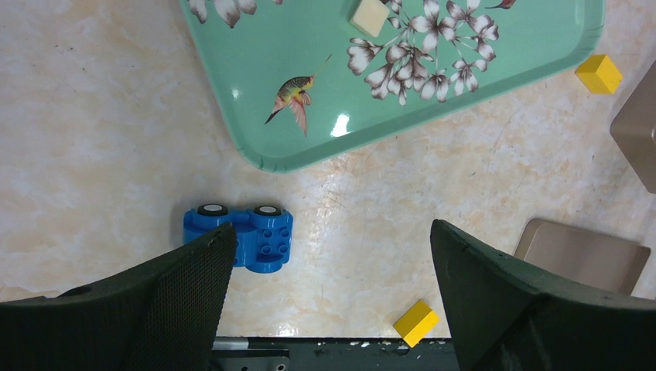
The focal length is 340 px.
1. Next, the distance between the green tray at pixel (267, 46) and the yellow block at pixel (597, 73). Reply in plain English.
The Euclidean distance from the green tray at pixel (267, 46) to the yellow block at pixel (597, 73) measures 0.396m.
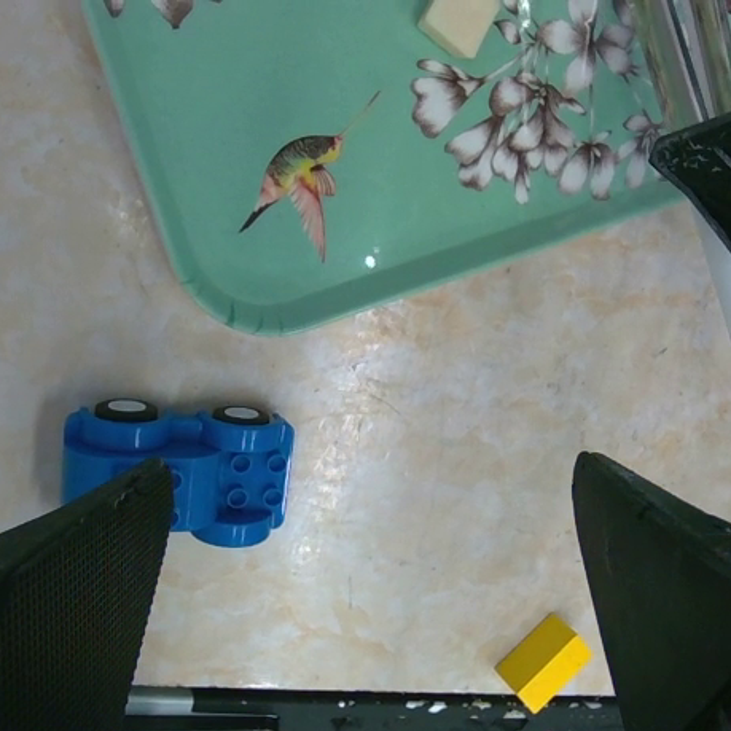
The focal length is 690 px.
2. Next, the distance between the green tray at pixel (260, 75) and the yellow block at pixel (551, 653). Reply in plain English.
The Euclidean distance from the green tray at pixel (260, 75) to the yellow block at pixel (551, 653) measures 0.347m.
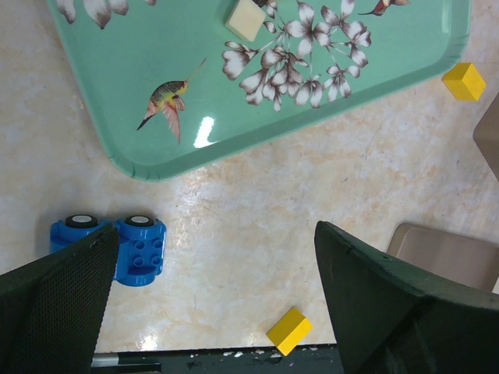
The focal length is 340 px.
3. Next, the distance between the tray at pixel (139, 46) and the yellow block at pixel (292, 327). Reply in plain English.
The Euclidean distance from the tray at pixel (139, 46) to the yellow block at pixel (292, 327) measures 0.352m.
